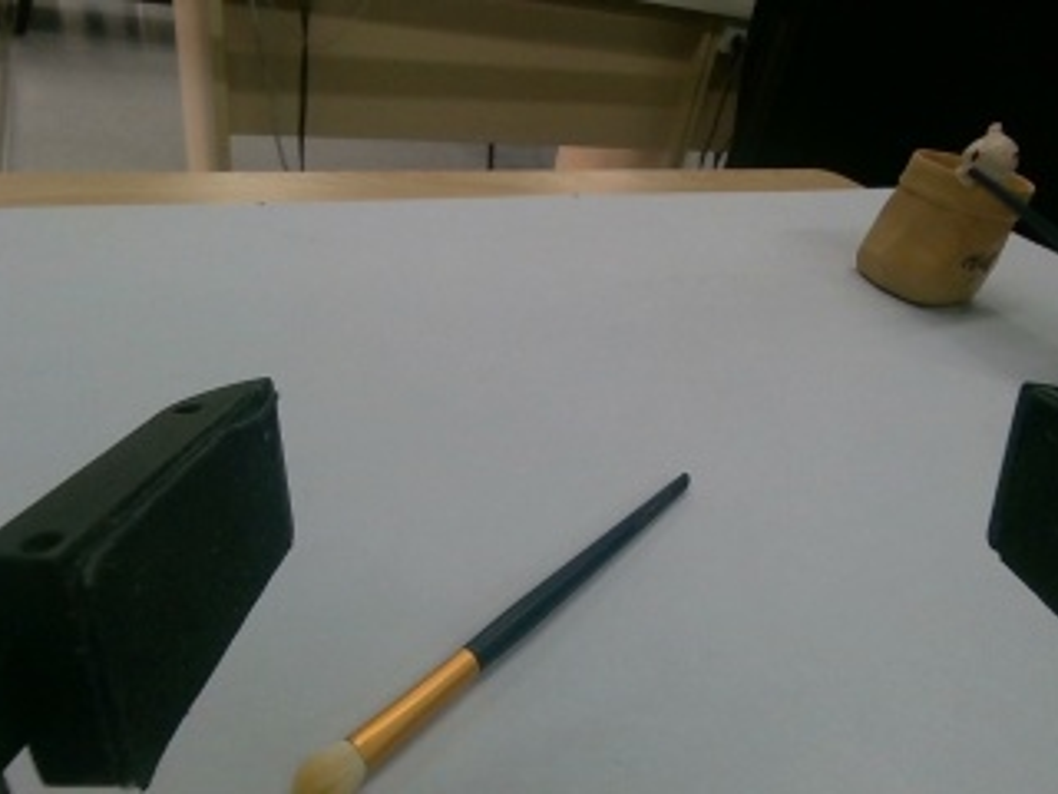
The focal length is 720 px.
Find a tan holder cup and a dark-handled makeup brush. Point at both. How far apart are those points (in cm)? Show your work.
Tan holder cup: at (937, 236), depth: about 41.9 cm
Dark-handled makeup brush: at (338, 762), depth: about 14.7 cm
Gap across the image: about 31.4 cm
Depth gap = 41.9 - 14.7 = 27.2 cm
Straight-line distance = sqrt(gap across the image^2 + depth gap^2) = sqrt(31.4^2 + 27.2^2) = 41.5 cm
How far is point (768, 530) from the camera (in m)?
0.244
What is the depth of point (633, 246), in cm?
42.7
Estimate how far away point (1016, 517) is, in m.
0.090
